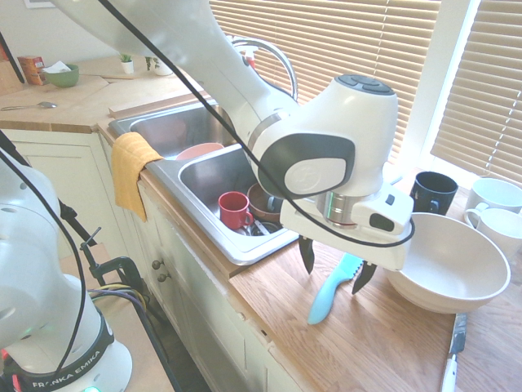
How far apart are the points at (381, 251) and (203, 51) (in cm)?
34.1
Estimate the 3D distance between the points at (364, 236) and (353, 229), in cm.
1.7
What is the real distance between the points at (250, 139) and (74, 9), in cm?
20.0
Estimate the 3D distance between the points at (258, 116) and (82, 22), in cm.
19.6
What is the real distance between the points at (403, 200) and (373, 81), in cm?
16.4
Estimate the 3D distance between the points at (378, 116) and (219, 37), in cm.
19.1
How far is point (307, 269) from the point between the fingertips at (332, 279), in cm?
4.5
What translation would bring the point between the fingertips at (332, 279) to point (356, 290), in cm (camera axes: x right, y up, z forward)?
3.2, -0.8, -3.6
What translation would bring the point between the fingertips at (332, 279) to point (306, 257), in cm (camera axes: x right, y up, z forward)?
-4.7, 4.0, -0.9
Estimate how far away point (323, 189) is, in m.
0.36
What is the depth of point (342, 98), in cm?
33.6
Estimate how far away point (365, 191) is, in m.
0.40
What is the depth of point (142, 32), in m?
0.24
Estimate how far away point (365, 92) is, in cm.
32.9
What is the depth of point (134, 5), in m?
0.22
